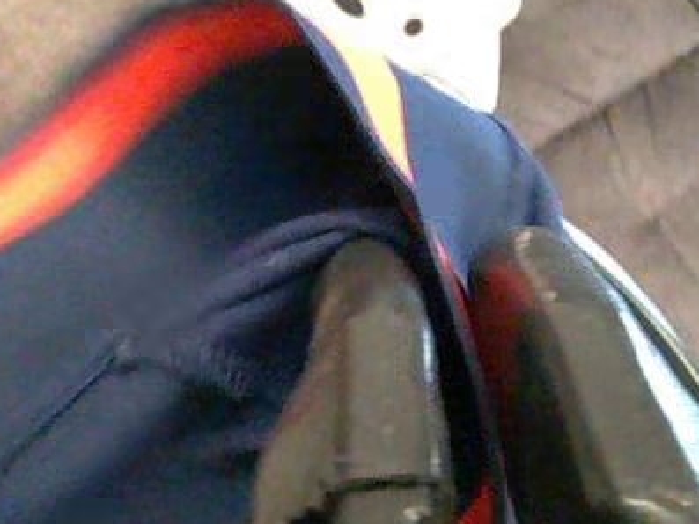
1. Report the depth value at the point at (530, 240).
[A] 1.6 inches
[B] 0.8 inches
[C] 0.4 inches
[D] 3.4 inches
D
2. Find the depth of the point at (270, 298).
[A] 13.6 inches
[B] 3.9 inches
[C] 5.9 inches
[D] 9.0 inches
B
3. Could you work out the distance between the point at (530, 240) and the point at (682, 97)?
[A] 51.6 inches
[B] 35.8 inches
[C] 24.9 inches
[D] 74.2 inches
B
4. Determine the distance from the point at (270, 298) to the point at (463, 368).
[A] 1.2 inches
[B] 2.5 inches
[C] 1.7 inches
A
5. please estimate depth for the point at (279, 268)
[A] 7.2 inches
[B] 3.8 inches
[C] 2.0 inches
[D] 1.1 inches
B
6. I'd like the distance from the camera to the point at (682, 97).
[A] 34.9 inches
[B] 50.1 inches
A
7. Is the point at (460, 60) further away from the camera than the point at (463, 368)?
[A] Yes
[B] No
A
